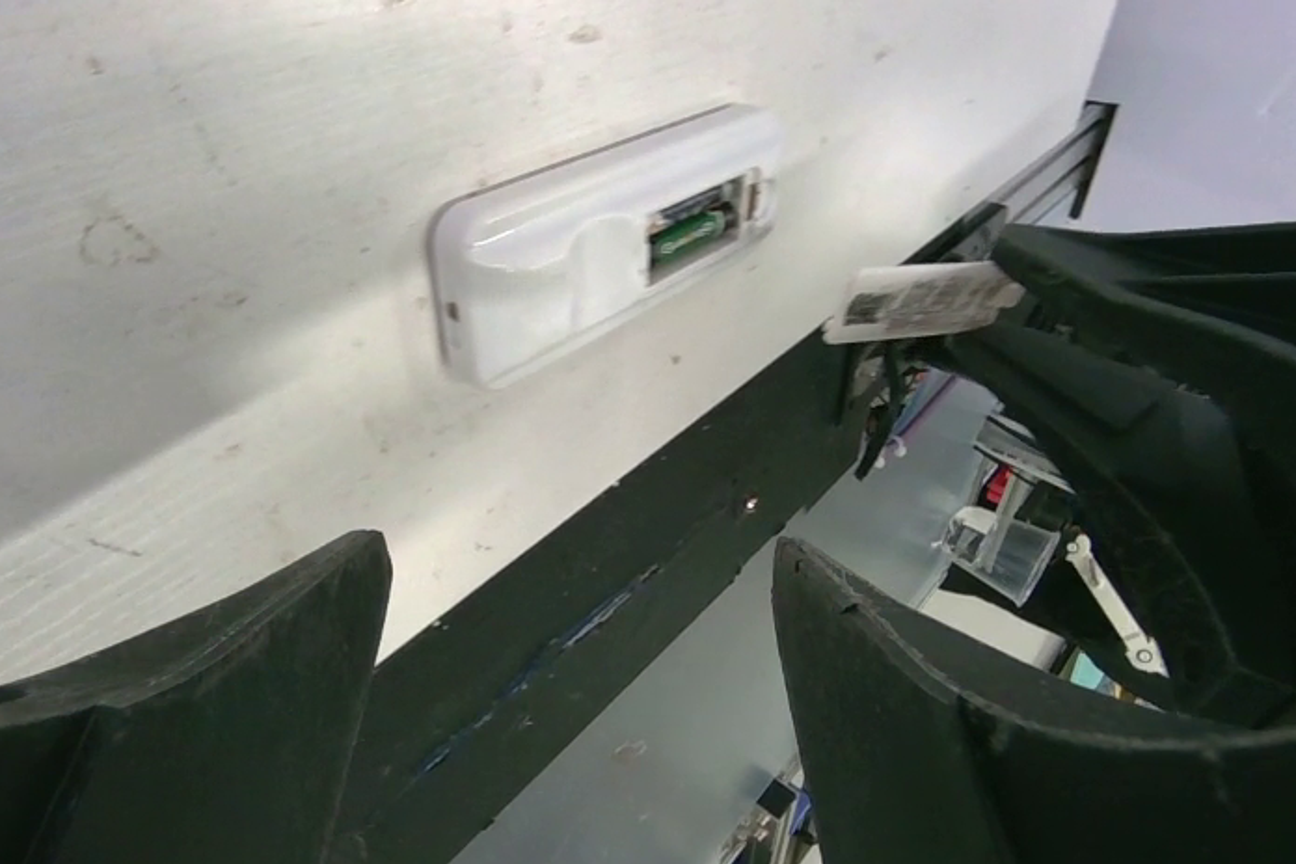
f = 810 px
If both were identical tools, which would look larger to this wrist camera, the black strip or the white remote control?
the white remote control
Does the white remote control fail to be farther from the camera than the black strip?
yes
